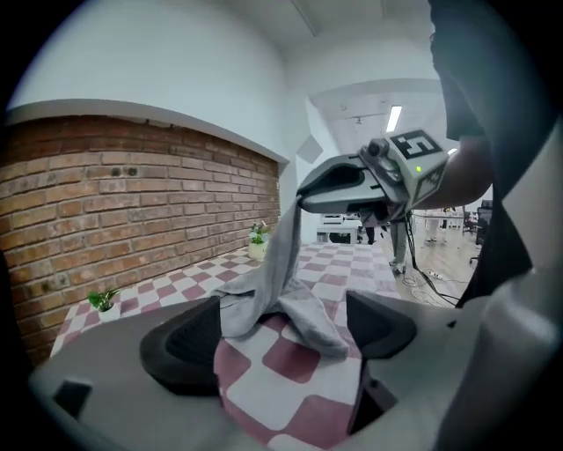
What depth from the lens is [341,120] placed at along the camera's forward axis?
2403 millimetres

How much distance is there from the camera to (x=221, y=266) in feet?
1.833

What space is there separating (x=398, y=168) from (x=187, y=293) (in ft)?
1.868

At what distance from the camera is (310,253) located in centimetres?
67.4

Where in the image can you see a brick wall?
[132,194]

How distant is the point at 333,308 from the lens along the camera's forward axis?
274mm

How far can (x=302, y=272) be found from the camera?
1.552 feet

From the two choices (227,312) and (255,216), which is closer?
(227,312)

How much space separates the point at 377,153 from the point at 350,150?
5.028m

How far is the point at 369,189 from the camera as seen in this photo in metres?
0.134

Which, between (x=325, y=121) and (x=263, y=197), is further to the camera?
(x=325, y=121)

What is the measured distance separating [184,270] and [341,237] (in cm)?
247.1

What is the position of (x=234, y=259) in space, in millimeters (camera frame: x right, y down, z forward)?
(-253, 157, 643)

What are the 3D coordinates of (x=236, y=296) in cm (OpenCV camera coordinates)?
(-11.3, 16.0, 28.3)

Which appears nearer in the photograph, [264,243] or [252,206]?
[264,243]

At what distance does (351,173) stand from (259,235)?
51.1 centimetres

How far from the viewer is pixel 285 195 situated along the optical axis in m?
1.209

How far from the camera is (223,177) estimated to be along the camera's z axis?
2.377 ft
